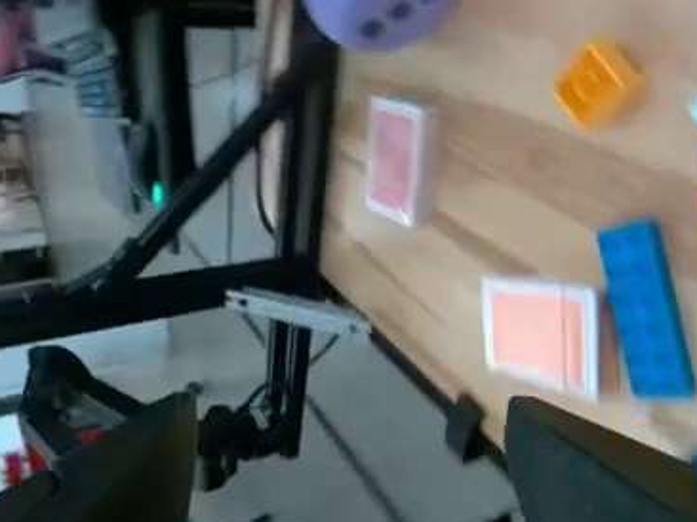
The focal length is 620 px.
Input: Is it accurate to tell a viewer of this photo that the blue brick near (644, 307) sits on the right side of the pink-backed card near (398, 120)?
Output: yes
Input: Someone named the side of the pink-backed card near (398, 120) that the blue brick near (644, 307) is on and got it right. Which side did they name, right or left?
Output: right
